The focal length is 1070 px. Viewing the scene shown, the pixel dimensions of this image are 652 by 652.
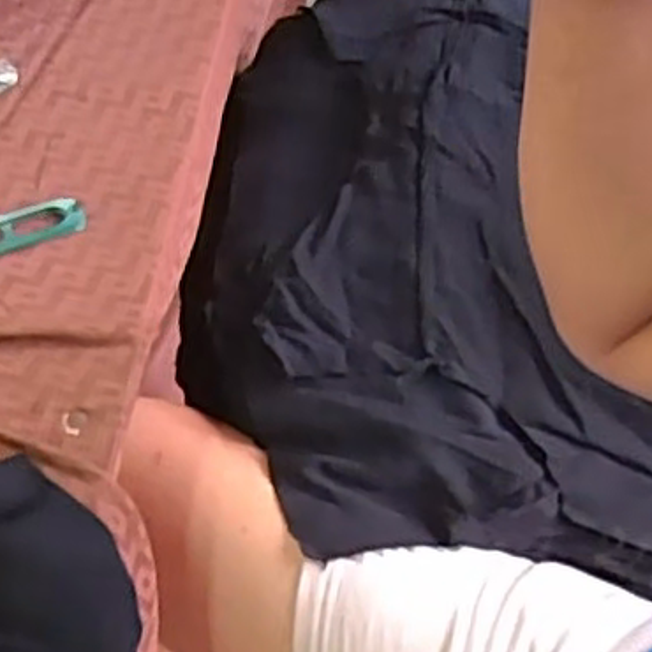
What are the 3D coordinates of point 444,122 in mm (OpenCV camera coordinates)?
(77, -132, 695)

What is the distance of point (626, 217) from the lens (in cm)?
32.5

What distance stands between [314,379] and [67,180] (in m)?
0.177

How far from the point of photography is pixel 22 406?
491 millimetres

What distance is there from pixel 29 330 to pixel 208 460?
5.52 inches

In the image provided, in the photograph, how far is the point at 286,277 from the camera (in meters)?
0.638

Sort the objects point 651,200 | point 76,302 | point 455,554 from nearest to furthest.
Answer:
point 651,200
point 76,302
point 455,554

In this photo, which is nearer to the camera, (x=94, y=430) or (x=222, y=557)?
(x=94, y=430)

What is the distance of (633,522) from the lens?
59.4cm

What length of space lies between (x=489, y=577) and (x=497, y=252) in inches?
7.66

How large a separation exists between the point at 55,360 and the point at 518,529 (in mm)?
262

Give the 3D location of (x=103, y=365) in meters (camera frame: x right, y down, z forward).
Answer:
(-0.106, 0.019, 0.507)

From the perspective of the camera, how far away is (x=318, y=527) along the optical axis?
573 millimetres

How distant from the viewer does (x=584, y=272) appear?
1.144 feet

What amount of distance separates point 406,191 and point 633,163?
14.09 inches

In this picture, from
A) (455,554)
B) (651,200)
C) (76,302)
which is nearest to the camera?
(651,200)

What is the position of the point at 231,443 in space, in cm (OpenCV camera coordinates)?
(-5.4, 6.6, 61.5)

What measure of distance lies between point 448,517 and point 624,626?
0.101 meters

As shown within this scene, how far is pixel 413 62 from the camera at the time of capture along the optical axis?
2.355ft

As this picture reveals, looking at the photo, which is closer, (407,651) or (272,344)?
(407,651)

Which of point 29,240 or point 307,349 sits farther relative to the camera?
point 307,349

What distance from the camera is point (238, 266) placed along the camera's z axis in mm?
672

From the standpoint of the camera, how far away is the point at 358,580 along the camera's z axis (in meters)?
0.556
